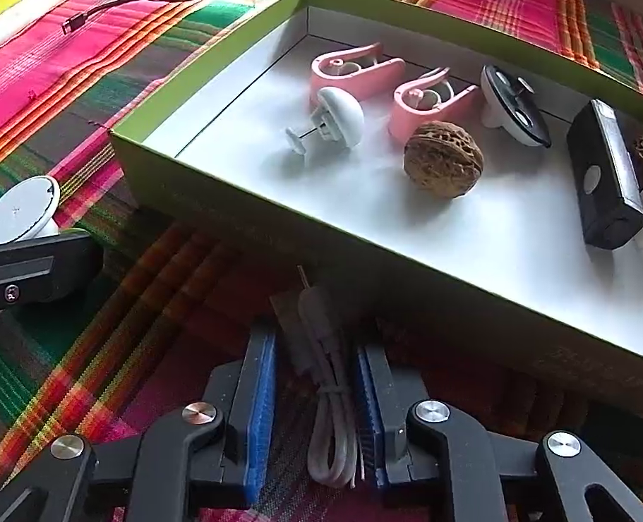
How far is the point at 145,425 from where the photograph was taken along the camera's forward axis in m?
0.114

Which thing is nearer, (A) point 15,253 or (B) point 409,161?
(A) point 15,253

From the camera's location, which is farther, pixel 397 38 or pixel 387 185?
pixel 397 38

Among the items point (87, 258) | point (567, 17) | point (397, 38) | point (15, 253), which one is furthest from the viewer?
point (567, 17)

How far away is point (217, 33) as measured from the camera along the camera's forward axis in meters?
0.232

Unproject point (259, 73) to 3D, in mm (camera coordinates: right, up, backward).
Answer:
(-30, 92, -197)

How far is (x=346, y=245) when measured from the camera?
11.1cm

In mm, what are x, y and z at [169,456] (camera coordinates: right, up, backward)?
(-26, -35, -68)

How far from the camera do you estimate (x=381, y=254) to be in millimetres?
108

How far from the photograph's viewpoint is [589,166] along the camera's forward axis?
15.7cm

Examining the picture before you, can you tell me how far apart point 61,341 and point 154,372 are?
3.7cm

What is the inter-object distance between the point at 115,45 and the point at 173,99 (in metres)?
0.133

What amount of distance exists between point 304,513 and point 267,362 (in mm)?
46

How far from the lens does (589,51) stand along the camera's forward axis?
0.252 metres

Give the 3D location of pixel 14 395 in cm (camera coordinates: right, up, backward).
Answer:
(-10.2, -4.8, -11.4)

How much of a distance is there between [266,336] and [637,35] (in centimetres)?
43.1

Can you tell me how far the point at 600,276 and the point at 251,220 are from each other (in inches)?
5.18

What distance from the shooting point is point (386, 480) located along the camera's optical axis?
7.0 centimetres

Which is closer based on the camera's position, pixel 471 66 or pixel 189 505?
pixel 189 505

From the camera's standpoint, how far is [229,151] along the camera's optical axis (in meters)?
0.171

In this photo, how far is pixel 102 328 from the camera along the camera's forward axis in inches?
5.13

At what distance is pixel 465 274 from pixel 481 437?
0.259ft

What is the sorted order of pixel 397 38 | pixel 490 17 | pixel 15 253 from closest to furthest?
pixel 15 253 → pixel 397 38 → pixel 490 17
